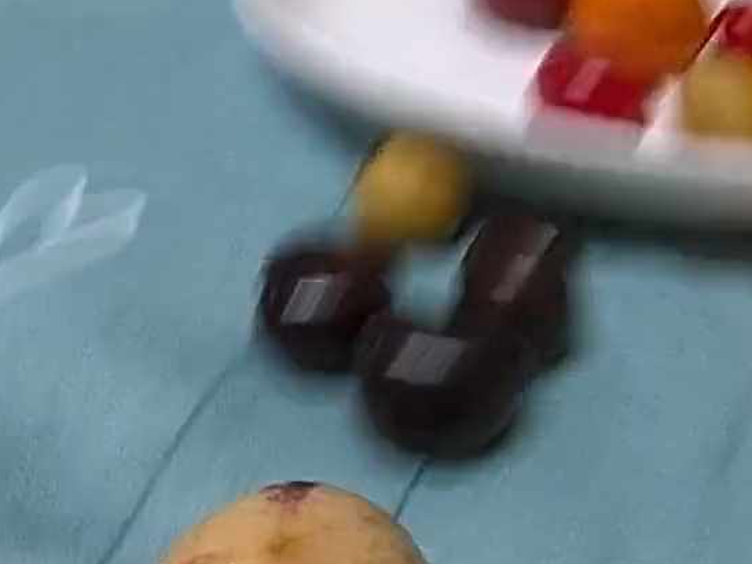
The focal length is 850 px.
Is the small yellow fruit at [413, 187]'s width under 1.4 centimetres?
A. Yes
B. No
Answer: B
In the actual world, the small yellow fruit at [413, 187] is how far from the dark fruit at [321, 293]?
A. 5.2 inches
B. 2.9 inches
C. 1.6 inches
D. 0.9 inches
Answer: C
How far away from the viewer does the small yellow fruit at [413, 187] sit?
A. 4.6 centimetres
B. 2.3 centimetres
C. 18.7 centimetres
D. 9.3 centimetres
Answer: C
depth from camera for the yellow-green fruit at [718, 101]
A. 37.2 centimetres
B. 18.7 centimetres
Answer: B
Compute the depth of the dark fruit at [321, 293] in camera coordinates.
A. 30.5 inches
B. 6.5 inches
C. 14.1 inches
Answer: B
